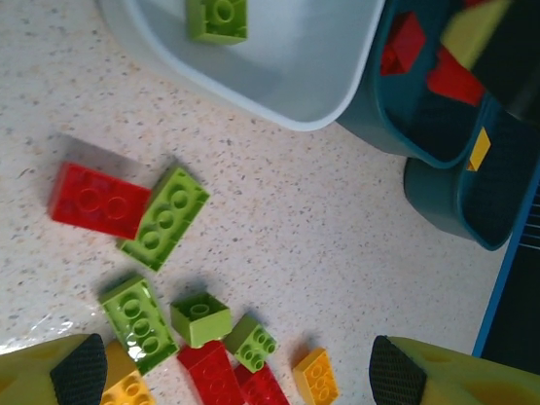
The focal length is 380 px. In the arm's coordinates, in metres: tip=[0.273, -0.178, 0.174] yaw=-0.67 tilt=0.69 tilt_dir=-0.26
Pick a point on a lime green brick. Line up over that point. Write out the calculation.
Lime green brick: pixel (248, 342)
Spot straight below the gripper: (82, 233)
Gap right in the picture ~ 0.116 m
Gap up in the picture ~ -0.107 m
Picture right, in the arm's axes = (cos(yaw), sin(yaw)) = (cos(-0.67), sin(-0.67)) = (0.784, -0.621)
Picture up, in the arm's axes = (-sin(yaw), cos(yaw)) = (0.621, 0.784)
Move = gap right * picture right + gap up * picture up = 0.116 * (0.784, -0.621) + (-0.107) * (0.621, 0.784) = (0.024, -0.156) m
Target = tip + move = (0.273, -0.178) + (0.024, -0.156) = (0.297, -0.334) m
Length of the move = sqrt(0.024**2 + (-0.156)**2) = 0.158 m
Lined up before moving (within 0.02 m)? 0.158 >= 0.02, so no
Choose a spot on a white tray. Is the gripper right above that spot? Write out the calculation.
White tray: pixel (294, 74)
Spot straight below the gripper: (82, 233)
Gap right in the picture ~ 0.153 m
Gap up in the picture ~ 0.093 m
Picture right, in the arm's axes = (cos(yaw), sin(yaw)) = (cos(-0.67), sin(-0.67)) = (0.784, -0.621)
Picture up, in the arm's axes = (-sin(yaw), cos(yaw)) = (0.621, 0.784)
Move = gap right * picture right + gap up * picture up = 0.153 * (0.784, -0.621) + 0.093 * (0.621, 0.784) = (0.178, -0.022) m
Target = tip + move = (0.273, -0.178) + (0.178, -0.022) = (0.451, -0.200) m
Length of the move = sqrt(0.178**2 + (-0.022)**2) = 0.179 m
Lined up (within 0.02 m)? 0.179 >= 0.02, so no
